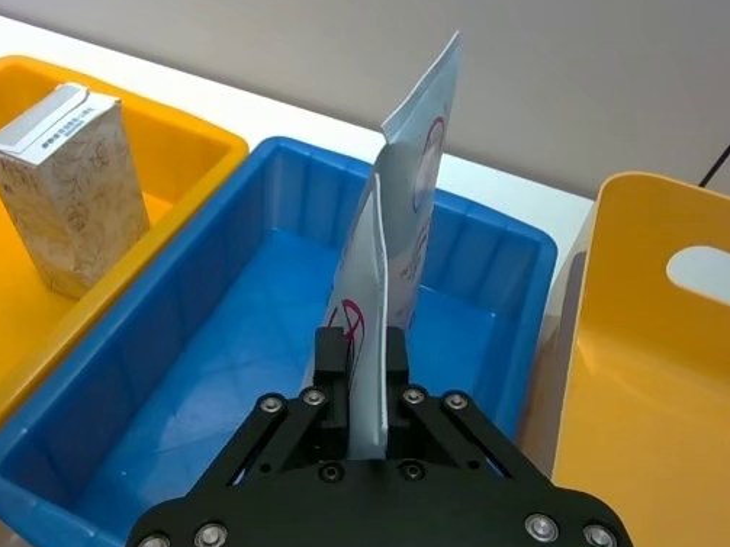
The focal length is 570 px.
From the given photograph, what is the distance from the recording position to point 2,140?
0.242 m

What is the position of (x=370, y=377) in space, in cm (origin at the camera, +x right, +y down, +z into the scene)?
(0.1, 2.7, 14.9)

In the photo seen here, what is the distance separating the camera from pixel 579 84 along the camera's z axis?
1.344ft

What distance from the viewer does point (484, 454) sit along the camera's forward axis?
13.9 centimetres

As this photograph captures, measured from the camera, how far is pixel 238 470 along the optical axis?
132 mm

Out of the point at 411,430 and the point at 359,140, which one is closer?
the point at 411,430

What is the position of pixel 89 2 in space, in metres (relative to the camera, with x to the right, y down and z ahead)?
(-0.232, -0.229, 0.468)

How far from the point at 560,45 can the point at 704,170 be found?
14.7 centimetres

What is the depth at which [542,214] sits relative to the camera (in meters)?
0.442

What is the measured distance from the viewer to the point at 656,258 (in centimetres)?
31.7

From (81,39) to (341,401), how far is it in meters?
0.492

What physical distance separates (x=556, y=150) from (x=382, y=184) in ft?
0.987

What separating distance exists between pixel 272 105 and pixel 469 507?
1.407 feet

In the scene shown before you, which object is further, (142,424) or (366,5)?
(366,5)

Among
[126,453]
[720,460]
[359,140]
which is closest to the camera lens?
[126,453]

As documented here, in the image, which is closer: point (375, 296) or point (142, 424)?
point (375, 296)

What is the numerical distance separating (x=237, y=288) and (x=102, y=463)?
12.5 centimetres

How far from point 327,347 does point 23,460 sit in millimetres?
126

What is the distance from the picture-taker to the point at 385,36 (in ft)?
1.383

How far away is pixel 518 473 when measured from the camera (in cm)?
13.2

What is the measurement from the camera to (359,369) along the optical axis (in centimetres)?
15.6

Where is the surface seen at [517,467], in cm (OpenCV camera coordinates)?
(3.5, 4.5, 13.4)

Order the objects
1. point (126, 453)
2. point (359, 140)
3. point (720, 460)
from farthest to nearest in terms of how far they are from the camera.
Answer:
point (359, 140)
point (720, 460)
point (126, 453)
